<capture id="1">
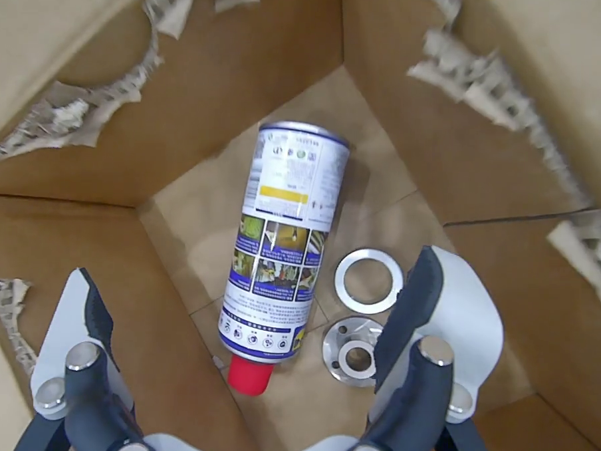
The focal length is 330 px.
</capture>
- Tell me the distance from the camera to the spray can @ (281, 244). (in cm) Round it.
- 21 centimeters
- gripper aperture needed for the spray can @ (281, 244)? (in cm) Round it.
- 6 centimeters
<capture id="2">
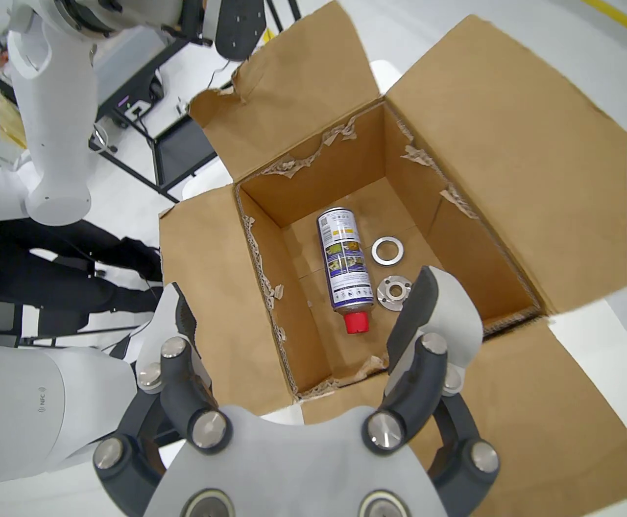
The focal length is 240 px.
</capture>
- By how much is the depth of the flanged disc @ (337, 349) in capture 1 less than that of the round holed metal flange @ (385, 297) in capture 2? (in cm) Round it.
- 11 centimeters
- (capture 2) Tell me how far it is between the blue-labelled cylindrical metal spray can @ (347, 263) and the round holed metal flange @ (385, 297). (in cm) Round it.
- 8 centimeters
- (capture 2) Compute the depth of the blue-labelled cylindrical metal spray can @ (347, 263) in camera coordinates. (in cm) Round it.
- 36 centimeters
